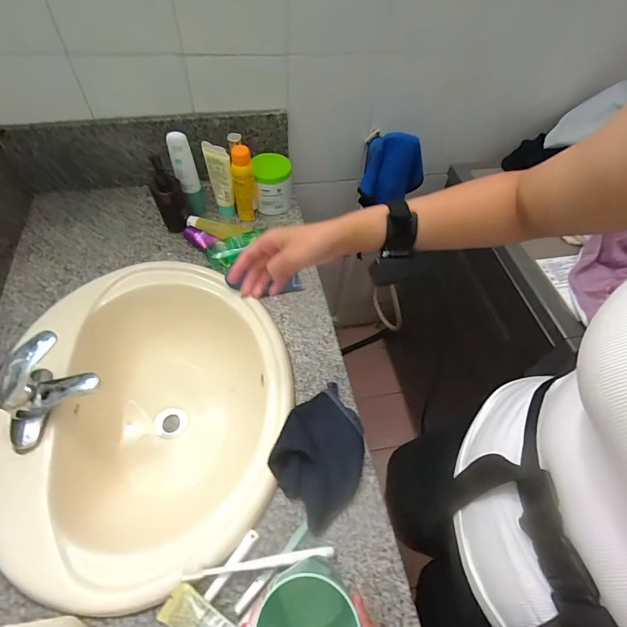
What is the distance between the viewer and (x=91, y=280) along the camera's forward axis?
27.61 inches

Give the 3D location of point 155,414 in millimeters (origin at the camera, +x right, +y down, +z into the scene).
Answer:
(-297, 190, 695)

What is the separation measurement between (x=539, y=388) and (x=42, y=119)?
0.943 meters

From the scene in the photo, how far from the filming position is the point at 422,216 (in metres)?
0.433

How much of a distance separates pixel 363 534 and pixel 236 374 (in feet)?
1.221

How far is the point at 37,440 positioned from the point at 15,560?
143 millimetres

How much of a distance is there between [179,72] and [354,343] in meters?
1.114

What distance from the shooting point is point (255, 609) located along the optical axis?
1.428 ft

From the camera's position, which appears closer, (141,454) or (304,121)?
(141,454)

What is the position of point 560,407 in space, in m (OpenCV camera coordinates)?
(0.216, 0.083, 0.324)

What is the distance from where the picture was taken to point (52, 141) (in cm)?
74.6

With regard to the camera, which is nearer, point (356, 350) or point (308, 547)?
point (308, 547)

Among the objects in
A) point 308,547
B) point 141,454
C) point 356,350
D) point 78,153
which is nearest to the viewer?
point 308,547

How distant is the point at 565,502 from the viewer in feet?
0.949

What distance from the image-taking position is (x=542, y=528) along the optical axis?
301mm

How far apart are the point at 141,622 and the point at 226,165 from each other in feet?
2.330

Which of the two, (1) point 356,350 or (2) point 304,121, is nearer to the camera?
(2) point 304,121

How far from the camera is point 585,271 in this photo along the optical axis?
0.719m

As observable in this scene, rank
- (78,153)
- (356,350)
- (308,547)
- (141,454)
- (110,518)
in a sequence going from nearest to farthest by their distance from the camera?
1. (308,547)
2. (110,518)
3. (141,454)
4. (78,153)
5. (356,350)

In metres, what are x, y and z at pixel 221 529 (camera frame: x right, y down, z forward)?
(-0.121, 0.285, 0.489)

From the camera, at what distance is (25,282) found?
690mm

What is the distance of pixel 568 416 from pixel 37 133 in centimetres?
96.9

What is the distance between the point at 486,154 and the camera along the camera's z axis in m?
1.068
